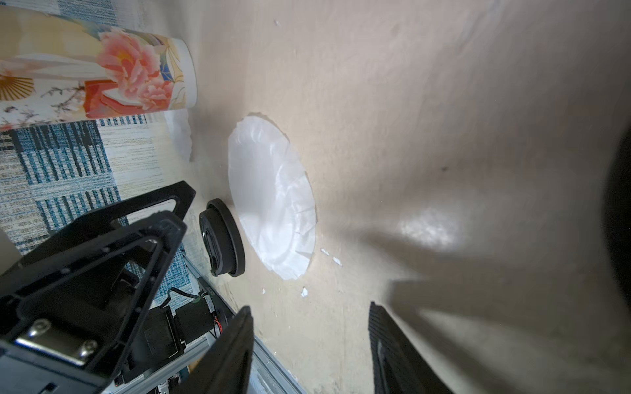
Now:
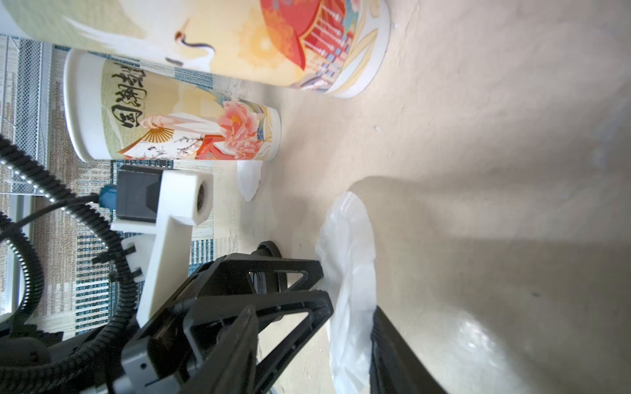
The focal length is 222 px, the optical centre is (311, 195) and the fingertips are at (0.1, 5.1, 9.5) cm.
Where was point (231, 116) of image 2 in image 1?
[115, 52]
